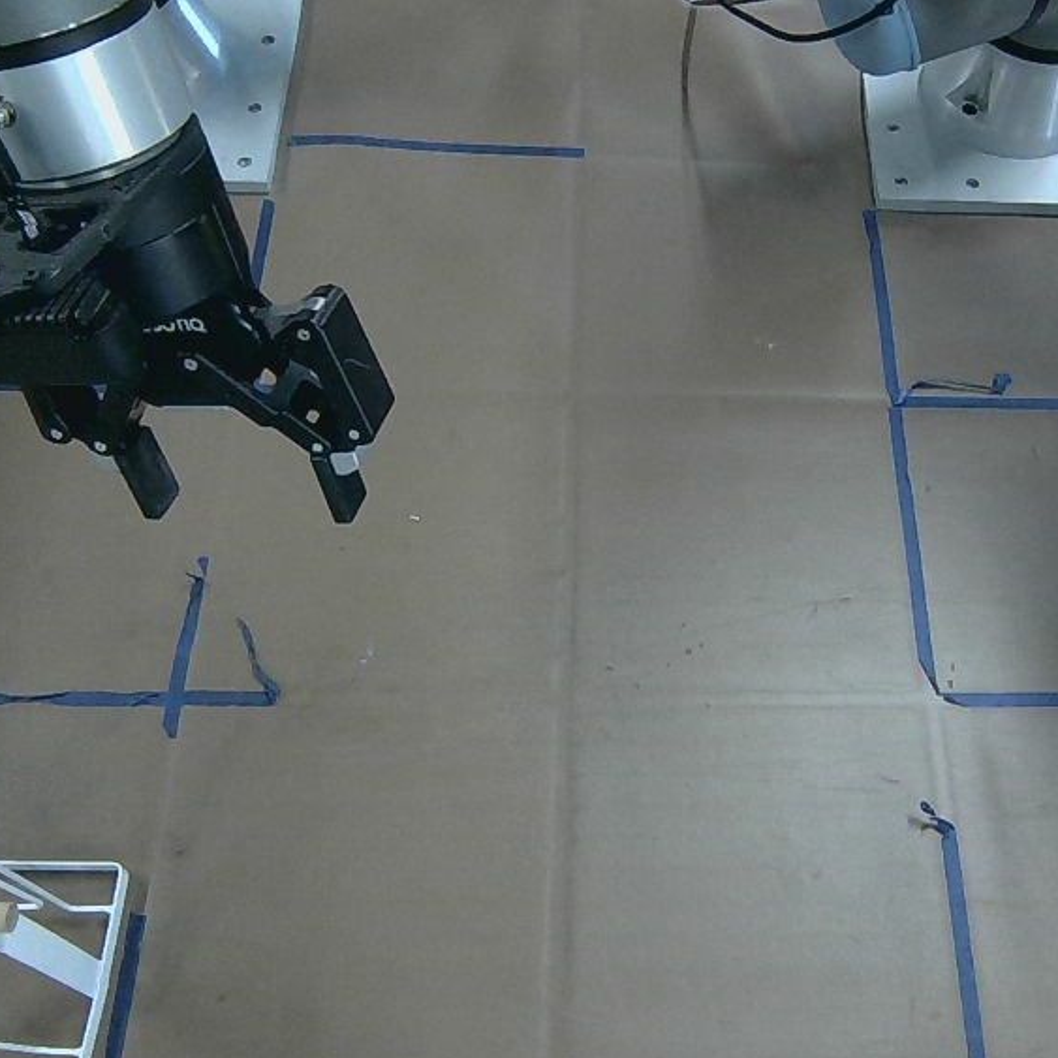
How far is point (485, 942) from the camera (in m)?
0.773
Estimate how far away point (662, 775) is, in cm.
83.2
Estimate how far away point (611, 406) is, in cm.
96.1
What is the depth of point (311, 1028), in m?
0.744
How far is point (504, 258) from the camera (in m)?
1.031
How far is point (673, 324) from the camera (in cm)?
100.8
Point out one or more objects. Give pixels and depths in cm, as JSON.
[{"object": "white wire cup rack", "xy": [10, 1015], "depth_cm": 74.1}]
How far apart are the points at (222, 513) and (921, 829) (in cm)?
51.5
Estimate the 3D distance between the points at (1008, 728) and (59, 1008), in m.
0.596
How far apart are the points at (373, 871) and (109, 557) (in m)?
0.289
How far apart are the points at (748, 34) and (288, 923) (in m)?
0.799
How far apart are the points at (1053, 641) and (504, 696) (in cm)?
37.3
